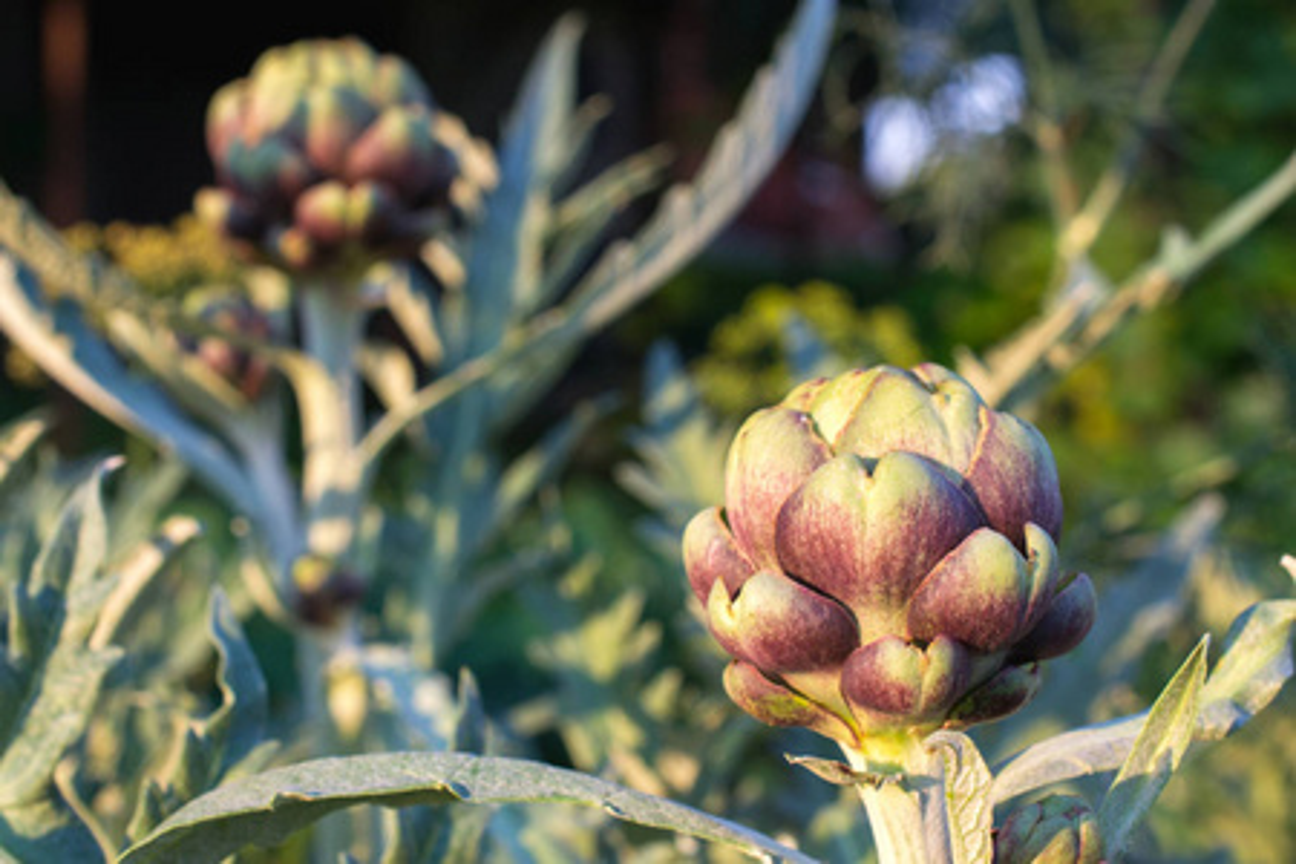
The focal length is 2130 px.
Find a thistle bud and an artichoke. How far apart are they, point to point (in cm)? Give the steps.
Thistle bud: at (338, 159), depth: about 65.5 cm
Artichoke: at (885, 560), depth: about 42.1 cm
Difference across the image: about 17.9 cm
Depth difference = 65.5 - 42.1 = 23.4 cm
Distance = sqrt(difference across the image^2 + depth difference^2) = sqrt(17.9^2 + 23.4^2) = 29.5 cm
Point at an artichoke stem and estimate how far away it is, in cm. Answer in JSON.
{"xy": [332, 416], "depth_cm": 69.0}
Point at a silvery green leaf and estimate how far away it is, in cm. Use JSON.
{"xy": [519, 197], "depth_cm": 74.1}
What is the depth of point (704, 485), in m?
0.722
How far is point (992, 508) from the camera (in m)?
0.425
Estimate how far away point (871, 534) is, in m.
0.420
